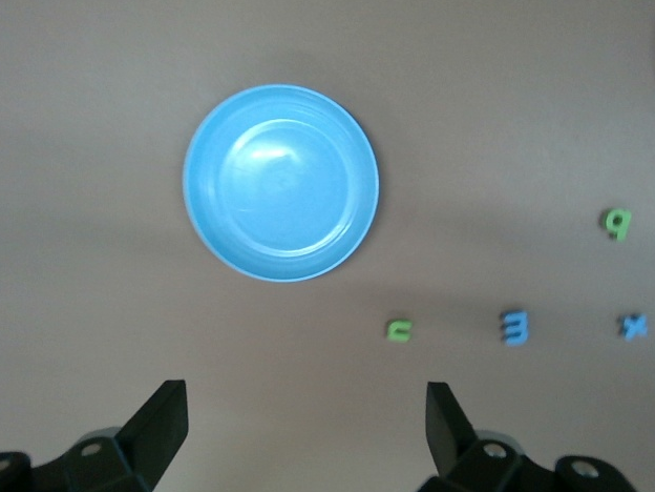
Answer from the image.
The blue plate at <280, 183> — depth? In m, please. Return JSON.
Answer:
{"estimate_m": 0.434}
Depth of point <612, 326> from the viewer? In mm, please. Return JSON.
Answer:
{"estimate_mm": 458}
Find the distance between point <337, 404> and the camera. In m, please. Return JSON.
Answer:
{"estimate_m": 0.492}
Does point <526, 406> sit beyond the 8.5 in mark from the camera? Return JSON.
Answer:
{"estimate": true}
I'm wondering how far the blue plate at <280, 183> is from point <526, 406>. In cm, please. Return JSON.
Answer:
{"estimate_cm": 39.2}
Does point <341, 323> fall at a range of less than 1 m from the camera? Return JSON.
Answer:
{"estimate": true}
